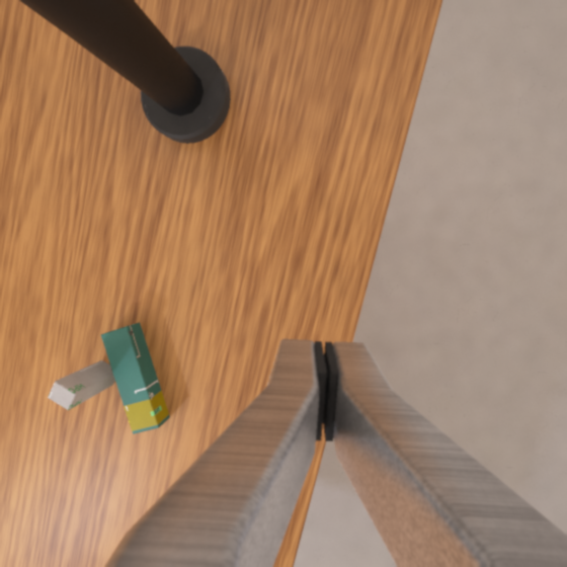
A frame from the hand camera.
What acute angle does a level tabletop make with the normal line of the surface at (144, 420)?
90°.
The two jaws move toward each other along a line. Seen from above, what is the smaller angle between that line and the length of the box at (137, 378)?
70°.
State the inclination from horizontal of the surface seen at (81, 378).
90°.
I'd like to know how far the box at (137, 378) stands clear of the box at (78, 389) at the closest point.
1.0 centimetres.
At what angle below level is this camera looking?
80°.
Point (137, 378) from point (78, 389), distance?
5.6 centimetres.
